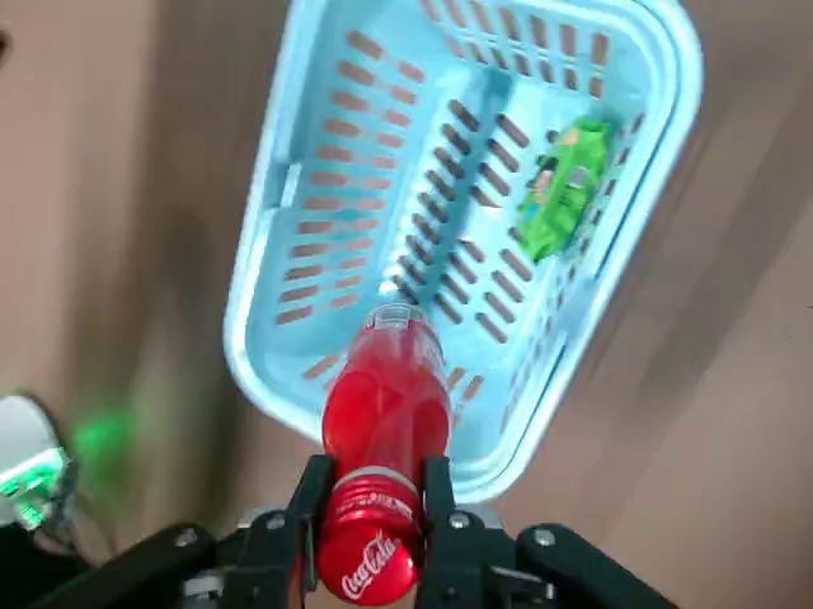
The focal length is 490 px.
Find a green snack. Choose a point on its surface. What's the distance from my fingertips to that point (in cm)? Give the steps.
Where the fingertips would meet: at (381, 478), depth: about 15.6 cm
Green snack: at (565, 178), depth: about 38.2 cm
Ahead = object depth - fingertip depth = 38.2 - 15.6 = 22.6 cm
Right of the fingertips: about 13.1 cm
Down from the fingertips: about -15.5 cm
Total distance = sqrt(ahead^2 + right^2 + down^2) = sqrt(22.6^2 + 13.1^2 + (-15.5)^2) = 30.4 cm
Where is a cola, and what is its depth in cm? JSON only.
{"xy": [382, 406], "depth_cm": 16.3}
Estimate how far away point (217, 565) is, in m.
0.103
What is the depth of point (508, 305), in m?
0.465
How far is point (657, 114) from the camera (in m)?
0.245
